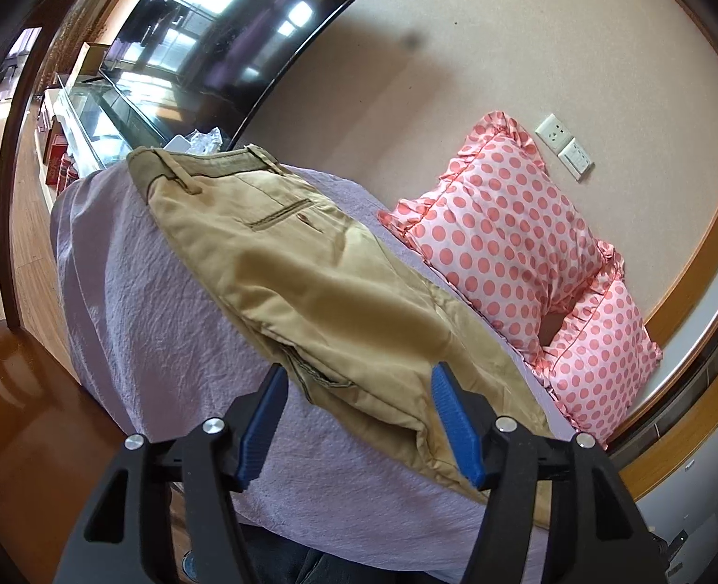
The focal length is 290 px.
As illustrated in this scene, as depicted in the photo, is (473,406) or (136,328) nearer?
(473,406)

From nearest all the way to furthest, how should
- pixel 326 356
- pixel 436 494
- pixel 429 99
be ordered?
pixel 326 356 → pixel 436 494 → pixel 429 99

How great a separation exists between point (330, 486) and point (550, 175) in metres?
0.81

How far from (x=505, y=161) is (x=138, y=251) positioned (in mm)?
690

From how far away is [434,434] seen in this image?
0.14 metres

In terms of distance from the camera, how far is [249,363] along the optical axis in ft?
0.52

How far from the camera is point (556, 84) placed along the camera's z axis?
49.8 cm

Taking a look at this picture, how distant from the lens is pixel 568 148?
551 mm

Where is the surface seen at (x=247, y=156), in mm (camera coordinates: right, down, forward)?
(-114, -138, 258)

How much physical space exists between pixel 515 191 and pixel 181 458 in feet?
2.27

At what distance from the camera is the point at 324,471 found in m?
0.17

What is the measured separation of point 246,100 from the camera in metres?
0.58

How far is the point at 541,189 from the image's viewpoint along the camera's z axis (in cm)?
55.4

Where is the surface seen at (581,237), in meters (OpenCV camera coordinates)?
(0.551, -0.139, 0.554)

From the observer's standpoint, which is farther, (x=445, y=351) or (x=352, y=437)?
(x=445, y=351)

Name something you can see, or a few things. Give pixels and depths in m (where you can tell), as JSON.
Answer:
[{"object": "television", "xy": [211, 51]}, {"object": "pants", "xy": [315, 273], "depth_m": 0.157}]

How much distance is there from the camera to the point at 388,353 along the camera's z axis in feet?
0.54

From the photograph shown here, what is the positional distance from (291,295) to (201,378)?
102mm
